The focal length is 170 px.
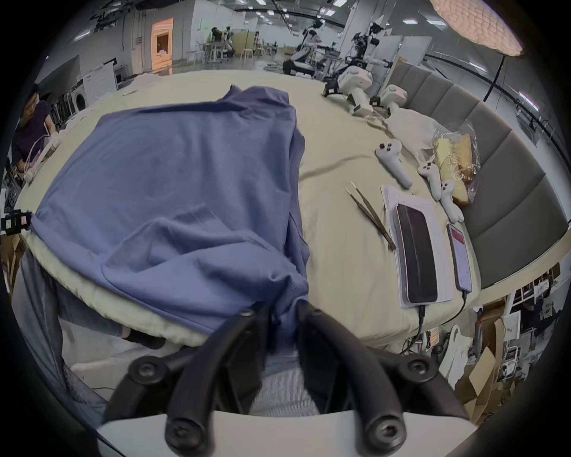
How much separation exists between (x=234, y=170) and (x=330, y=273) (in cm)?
18.8

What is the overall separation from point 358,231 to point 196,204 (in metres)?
0.212

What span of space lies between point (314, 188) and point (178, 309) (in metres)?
0.223

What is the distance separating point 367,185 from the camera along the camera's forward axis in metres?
0.273

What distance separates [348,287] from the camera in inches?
6.88

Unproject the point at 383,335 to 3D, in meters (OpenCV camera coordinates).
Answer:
(0.119, 0.130, 0.158)

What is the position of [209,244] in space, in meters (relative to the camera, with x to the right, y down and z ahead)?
(-0.074, 0.015, 0.153)

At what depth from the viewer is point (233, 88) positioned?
30.5cm

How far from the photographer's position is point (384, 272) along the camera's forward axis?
19.3cm

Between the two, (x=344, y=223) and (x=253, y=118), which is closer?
(x=344, y=223)

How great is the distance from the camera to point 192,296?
0.395 ft

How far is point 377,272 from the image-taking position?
192 mm

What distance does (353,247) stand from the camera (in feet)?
0.664

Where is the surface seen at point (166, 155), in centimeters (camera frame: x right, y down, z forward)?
(-20.0, -12.3, 22.0)

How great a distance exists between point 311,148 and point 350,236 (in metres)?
0.183

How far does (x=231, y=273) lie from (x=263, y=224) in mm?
76

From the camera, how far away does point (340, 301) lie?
166 millimetres

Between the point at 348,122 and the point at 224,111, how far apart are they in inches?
13.73

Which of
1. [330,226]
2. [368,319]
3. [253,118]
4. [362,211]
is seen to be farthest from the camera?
[253,118]

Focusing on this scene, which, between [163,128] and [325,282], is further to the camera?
[163,128]

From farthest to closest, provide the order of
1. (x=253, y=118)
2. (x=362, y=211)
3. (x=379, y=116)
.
1. (x=379, y=116)
2. (x=253, y=118)
3. (x=362, y=211)

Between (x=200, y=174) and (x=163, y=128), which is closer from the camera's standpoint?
(x=200, y=174)

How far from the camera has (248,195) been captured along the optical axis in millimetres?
206
